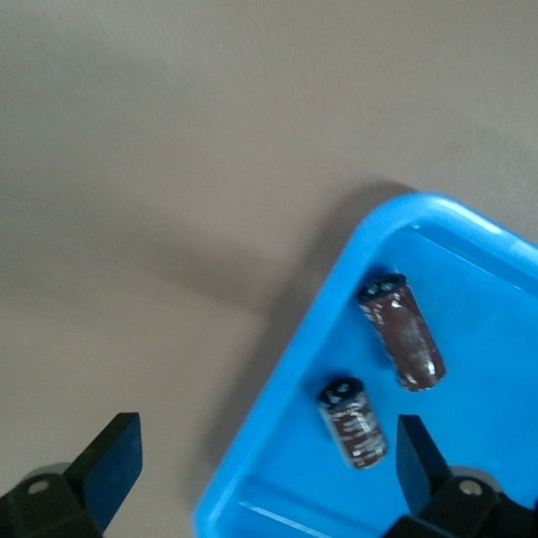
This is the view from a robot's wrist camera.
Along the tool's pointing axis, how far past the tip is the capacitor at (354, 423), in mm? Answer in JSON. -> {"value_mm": 78}
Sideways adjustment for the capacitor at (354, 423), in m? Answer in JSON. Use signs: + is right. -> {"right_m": 0.043}
